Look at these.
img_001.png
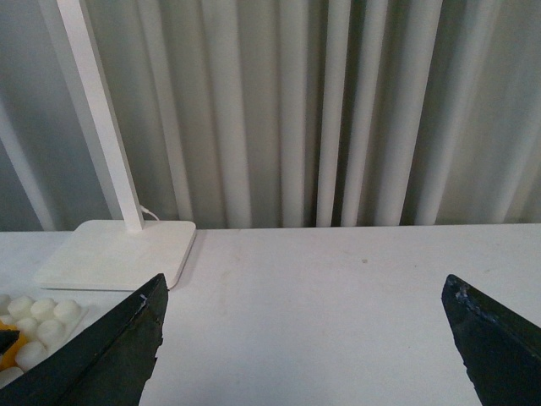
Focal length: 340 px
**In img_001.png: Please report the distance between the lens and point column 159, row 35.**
18.9 in.

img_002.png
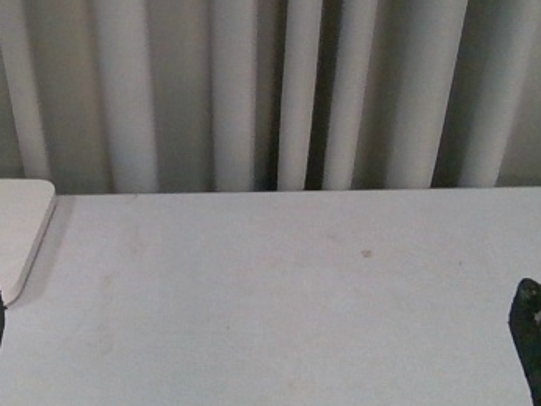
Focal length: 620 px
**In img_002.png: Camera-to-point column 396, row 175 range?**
25.4 in.

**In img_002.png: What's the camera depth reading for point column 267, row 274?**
20.2 in.

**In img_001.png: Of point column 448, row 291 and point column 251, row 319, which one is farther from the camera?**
Point column 251, row 319.

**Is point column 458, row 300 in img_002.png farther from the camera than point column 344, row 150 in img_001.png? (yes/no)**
No.

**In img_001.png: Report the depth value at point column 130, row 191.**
20.4 in.

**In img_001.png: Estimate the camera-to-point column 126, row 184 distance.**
20.2 in.

